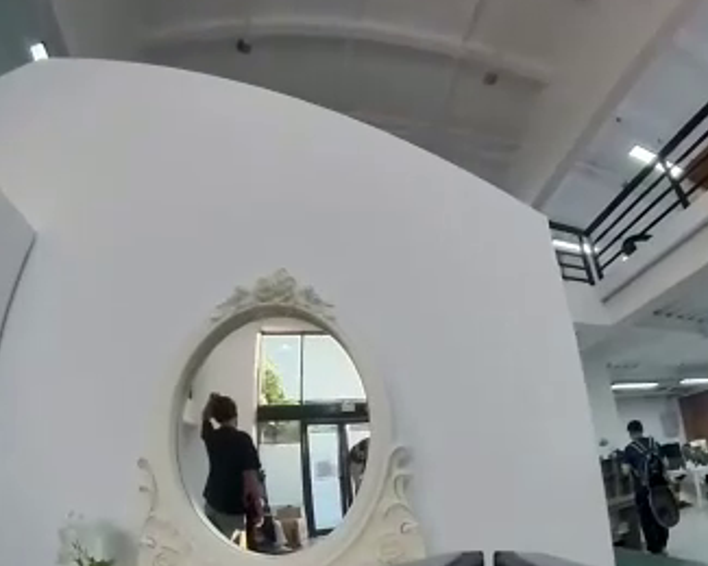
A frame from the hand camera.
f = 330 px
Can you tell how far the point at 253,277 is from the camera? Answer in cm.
approximately 97.3 centimetres
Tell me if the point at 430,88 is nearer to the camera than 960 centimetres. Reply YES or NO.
YES
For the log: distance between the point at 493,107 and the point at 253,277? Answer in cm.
approximately 489.1 centimetres
